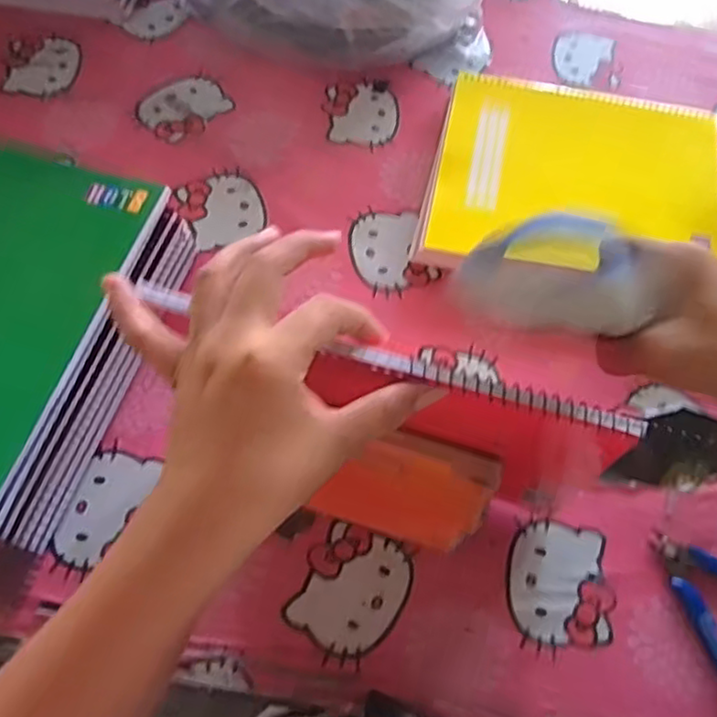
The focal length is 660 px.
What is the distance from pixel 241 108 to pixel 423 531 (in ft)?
1.421

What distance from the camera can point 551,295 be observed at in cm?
30.0

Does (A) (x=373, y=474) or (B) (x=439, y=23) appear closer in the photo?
(A) (x=373, y=474)

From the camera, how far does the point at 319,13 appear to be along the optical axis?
0.610 m

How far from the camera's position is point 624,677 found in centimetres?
44.2

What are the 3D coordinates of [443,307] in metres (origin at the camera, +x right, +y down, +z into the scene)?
(0.072, -0.044, 0.550)

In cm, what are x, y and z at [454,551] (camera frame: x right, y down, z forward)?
(6.9, 13.3, 47.4)

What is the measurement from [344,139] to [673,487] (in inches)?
16.54

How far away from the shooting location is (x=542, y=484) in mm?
498

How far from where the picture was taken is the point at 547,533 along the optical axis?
479 millimetres

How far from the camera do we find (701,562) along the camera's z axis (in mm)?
459

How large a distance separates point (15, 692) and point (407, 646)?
237 millimetres

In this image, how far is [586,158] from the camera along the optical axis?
0.557 m

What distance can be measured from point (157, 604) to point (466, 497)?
251 mm

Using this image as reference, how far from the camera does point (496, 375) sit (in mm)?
524

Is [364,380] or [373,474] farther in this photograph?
[373,474]

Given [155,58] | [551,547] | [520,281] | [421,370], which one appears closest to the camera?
[520,281]

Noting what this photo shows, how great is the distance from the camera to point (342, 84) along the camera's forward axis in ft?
2.105

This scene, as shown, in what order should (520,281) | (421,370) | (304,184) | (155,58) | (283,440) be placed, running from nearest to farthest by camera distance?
(283,440) → (520,281) → (421,370) → (304,184) → (155,58)

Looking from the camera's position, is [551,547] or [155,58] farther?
[155,58]

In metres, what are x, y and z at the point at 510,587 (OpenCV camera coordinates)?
(0.107, 0.157, 0.467)

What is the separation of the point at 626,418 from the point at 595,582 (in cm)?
12.4

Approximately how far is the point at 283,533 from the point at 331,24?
0.460 meters
